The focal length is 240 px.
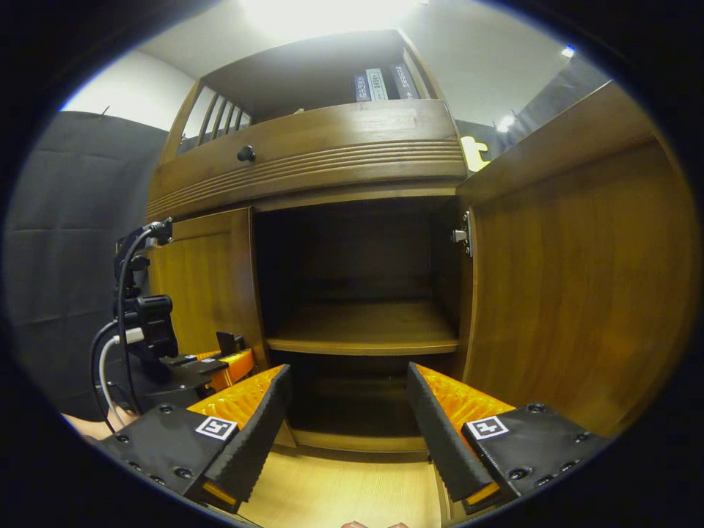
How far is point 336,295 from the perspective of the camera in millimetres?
626

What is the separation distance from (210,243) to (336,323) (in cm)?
26.1

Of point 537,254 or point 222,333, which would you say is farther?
point 222,333

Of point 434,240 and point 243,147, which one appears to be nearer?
point 243,147

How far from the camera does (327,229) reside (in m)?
0.62

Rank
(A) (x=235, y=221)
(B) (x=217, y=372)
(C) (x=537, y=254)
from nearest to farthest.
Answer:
(C) (x=537, y=254)
(B) (x=217, y=372)
(A) (x=235, y=221)

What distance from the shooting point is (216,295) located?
0.29 m

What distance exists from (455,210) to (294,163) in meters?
0.21

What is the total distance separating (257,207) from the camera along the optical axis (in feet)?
0.93

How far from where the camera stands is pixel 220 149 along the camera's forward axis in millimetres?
291

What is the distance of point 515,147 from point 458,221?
154mm

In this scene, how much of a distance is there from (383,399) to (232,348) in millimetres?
446

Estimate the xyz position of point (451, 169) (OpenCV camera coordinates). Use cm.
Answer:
(11.4, -12.4, 23.3)

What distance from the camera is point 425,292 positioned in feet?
1.94

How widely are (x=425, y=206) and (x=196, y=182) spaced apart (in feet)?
1.23

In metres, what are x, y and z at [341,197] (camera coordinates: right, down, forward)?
(-0.012, -0.087, 0.261)

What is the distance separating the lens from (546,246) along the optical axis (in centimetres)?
11.0

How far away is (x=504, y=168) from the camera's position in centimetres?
13.8

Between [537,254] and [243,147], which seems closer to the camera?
[537,254]

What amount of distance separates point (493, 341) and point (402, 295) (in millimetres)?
416

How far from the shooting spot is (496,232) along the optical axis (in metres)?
0.18

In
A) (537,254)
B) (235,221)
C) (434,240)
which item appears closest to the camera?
(537,254)

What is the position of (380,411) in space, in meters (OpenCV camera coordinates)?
(0.072, 0.408, 0.466)
